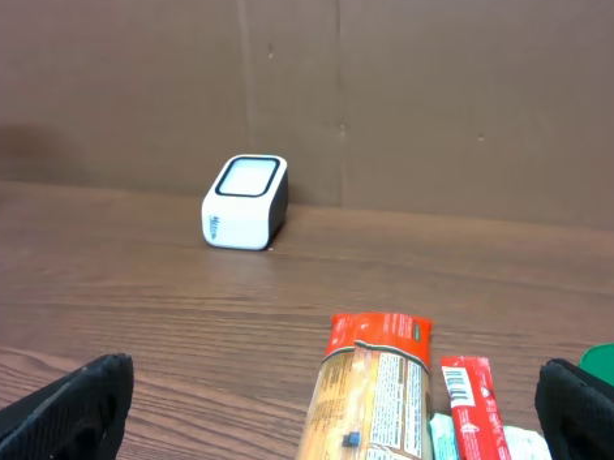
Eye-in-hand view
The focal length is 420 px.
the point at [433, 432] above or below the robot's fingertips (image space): below
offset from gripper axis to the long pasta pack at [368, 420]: right by 1.9 centimeters and down by 14.6 centimeters
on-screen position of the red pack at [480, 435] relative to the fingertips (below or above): below
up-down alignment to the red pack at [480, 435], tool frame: down by 14.0 centimeters
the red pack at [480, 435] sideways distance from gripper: right by 8.2 centimeters
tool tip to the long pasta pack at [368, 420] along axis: 11.3 centimeters
